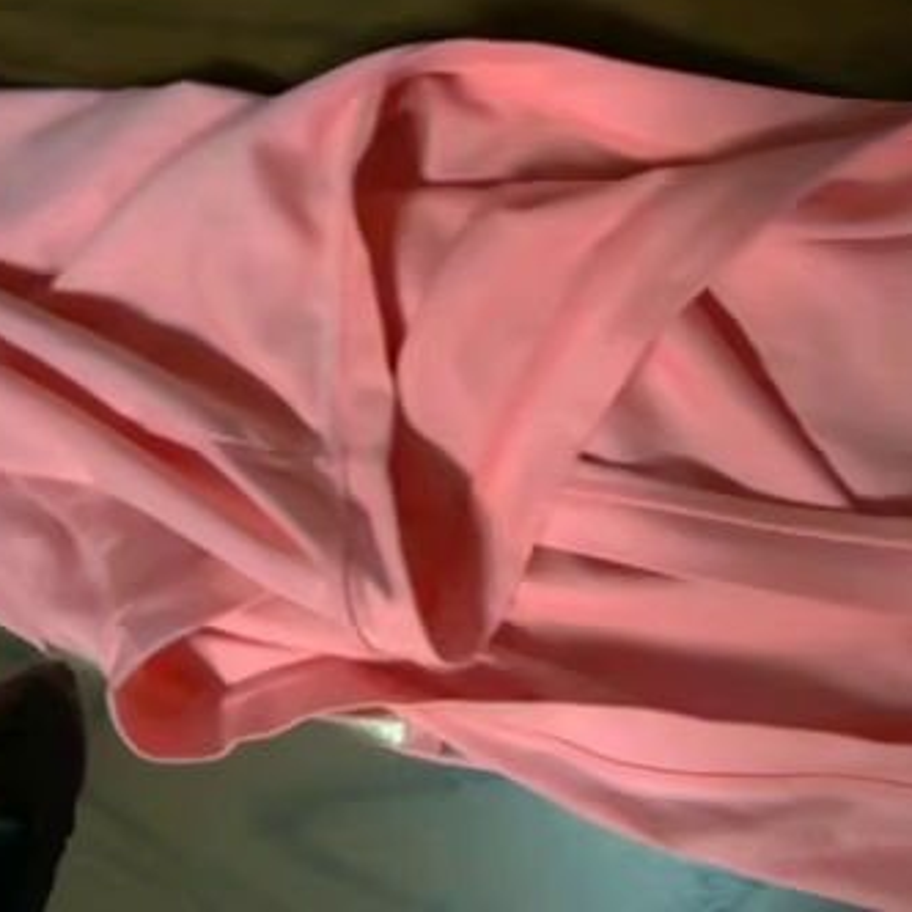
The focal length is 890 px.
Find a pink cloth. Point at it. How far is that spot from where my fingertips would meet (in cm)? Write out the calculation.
Where the fingertips would meet: at (523, 741), depth ~ 9.5 cm
Pink cloth: at (578, 405), depth ~ 20.8 cm
Ahead = object depth - fingertip depth = 20.8 - 9.5 = 11.3 cm
Right of the fingertips ~ 1.3 cm
Down from the fingertips ~ -3.7 cm
Total distance = sqrt(ahead**2 + right**2 + down**2) = sqrt(11.3**2 + 1.3**2 + (-3.7)**2) = 12.0 cm
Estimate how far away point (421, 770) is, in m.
0.26
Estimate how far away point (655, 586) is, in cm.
20.5
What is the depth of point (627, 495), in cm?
20.6
